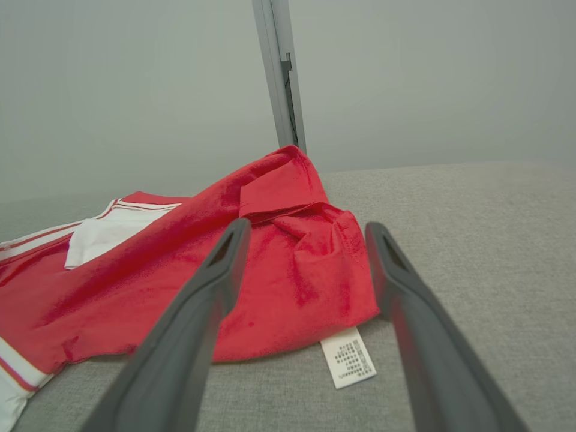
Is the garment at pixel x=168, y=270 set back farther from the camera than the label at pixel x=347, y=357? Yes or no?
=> Yes.
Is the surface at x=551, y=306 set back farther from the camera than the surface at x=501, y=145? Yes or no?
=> No.
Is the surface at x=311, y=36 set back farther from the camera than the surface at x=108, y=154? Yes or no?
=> No.
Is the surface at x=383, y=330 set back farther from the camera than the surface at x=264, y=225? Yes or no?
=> No.
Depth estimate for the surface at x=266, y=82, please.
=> Approx. 62.1 centimetres.
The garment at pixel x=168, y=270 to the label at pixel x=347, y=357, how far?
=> Approx. 16.7 centimetres.
